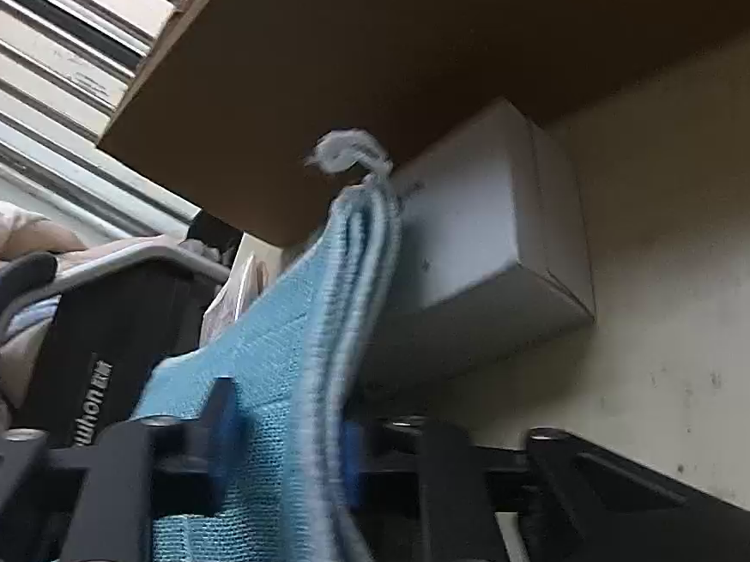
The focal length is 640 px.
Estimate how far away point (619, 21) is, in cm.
15.7
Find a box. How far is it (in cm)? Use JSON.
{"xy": [492, 274], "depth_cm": 14.4}
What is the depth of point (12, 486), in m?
0.071
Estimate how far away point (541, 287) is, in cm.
14.4
